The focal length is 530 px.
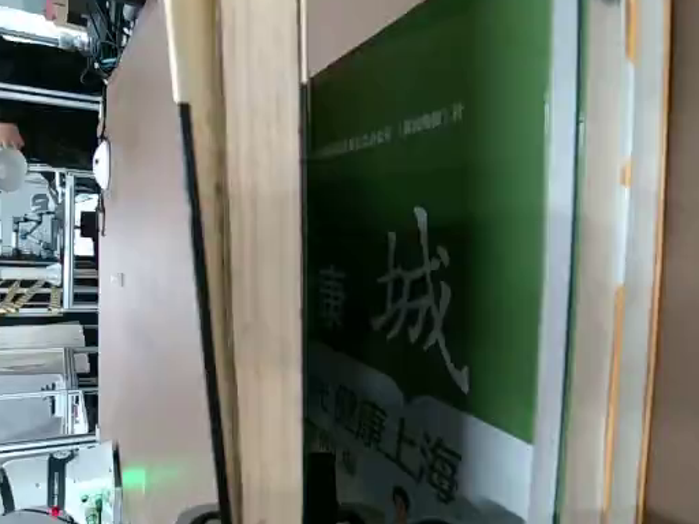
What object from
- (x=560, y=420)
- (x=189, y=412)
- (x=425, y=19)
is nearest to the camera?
(x=560, y=420)

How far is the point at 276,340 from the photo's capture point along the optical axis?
80mm

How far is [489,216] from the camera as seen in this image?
13.2cm

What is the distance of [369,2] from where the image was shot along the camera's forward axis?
0.271 meters

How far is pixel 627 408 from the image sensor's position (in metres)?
0.136

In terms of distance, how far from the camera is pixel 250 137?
0.074m

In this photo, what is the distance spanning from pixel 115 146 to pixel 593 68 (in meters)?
1.472

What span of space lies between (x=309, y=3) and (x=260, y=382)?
31.0 centimetres

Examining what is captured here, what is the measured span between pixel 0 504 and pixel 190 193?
1322 mm

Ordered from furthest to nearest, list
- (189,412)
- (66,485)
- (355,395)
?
(66,485) > (189,412) > (355,395)

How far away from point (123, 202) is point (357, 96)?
3.711ft

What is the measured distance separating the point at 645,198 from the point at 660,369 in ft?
0.146

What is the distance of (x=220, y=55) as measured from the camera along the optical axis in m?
0.072

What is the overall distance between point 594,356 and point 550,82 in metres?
0.064

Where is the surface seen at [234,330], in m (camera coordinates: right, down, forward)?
(-0.017, 0.010, 0.078)

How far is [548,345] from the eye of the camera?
0.119m

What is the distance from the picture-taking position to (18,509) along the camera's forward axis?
3.585 ft

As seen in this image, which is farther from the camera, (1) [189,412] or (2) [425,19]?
(1) [189,412]

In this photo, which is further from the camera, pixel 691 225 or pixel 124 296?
pixel 124 296

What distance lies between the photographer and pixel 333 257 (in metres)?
0.209

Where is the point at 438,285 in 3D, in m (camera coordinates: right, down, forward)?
(0.025, 0.007, 0.150)

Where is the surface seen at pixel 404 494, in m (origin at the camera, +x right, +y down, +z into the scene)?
(0.017, 0.073, 0.162)
